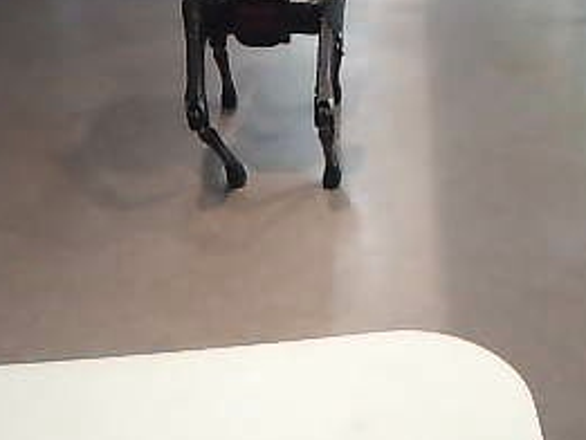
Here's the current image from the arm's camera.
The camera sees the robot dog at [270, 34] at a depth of 79 in.
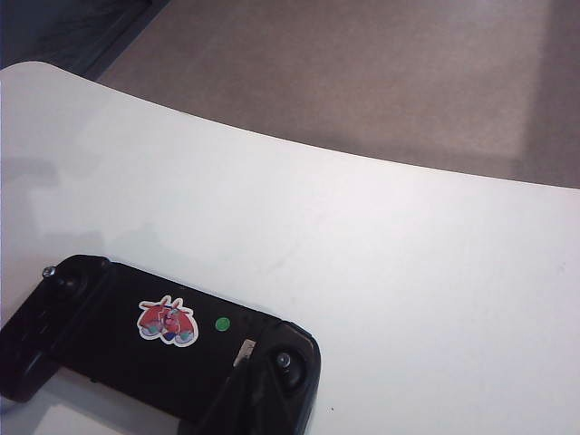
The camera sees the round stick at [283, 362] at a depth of 10 in.
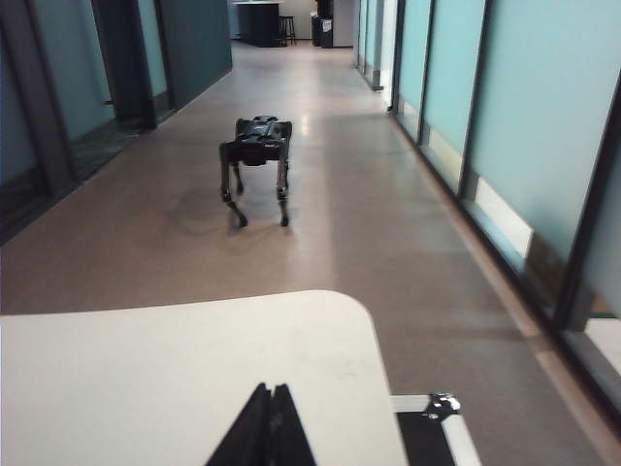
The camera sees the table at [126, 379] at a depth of 13 in.
